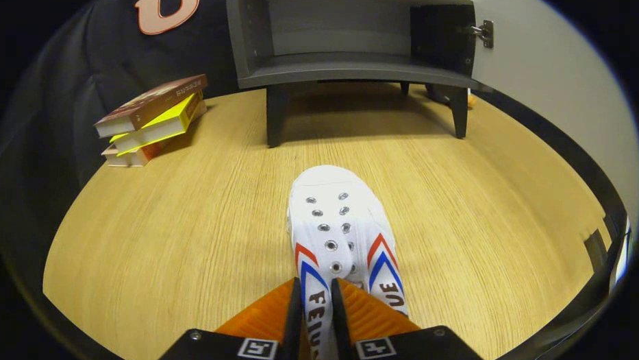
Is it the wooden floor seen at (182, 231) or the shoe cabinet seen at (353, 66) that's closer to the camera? wooden floor
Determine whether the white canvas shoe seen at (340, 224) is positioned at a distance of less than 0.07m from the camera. No
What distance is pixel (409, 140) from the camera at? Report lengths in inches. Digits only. 12.7
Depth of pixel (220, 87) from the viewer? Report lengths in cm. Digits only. 57.6
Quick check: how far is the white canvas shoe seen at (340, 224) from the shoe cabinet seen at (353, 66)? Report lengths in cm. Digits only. 21.9
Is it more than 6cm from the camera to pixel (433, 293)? Yes
